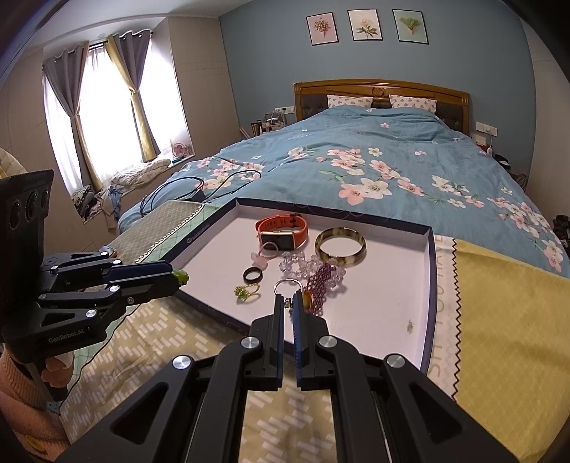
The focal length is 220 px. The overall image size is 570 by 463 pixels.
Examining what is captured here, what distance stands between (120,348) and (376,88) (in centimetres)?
233.4

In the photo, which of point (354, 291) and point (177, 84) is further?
point (177, 84)

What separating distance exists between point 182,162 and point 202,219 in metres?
2.21

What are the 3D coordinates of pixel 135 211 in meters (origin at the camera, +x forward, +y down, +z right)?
(0.832, -0.164, -0.698)

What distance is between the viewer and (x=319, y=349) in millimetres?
76

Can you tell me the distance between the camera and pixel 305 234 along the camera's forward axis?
10.76 inches

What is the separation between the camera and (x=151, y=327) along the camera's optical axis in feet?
0.66

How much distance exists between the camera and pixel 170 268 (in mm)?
161

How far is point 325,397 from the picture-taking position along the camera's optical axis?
0.443ft

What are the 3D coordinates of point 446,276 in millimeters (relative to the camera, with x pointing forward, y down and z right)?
(199, 34, 182)

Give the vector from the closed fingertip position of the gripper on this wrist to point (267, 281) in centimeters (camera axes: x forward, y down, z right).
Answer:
(10.8, 0.2, -2.1)

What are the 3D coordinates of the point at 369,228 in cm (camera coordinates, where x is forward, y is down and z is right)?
(26.5, -2.4, 10.7)

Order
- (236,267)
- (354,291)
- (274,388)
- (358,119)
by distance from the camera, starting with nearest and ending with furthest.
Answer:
(274,388)
(354,291)
(236,267)
(358,119)

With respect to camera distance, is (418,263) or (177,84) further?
(177,84)

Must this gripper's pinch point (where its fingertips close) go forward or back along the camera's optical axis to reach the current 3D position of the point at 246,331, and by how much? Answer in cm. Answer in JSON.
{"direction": "forward", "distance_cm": 4.7}

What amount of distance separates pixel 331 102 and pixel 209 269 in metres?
2.10

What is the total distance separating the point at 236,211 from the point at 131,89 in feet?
8.39

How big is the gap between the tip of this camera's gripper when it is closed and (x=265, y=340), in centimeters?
4.5

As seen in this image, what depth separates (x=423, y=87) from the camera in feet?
4.21

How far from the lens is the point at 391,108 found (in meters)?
1.44

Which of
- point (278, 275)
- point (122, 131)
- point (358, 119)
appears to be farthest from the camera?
point (122, 131)

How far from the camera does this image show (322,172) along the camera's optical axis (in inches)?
22.44

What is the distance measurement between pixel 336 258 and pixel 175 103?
8.592 ft

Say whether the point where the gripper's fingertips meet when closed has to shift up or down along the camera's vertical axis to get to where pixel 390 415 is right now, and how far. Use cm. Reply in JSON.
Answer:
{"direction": "down", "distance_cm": 1.7}

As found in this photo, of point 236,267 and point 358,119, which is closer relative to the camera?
point 236,267

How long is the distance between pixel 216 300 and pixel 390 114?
1885 mm

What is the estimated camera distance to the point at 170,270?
0.526 ft
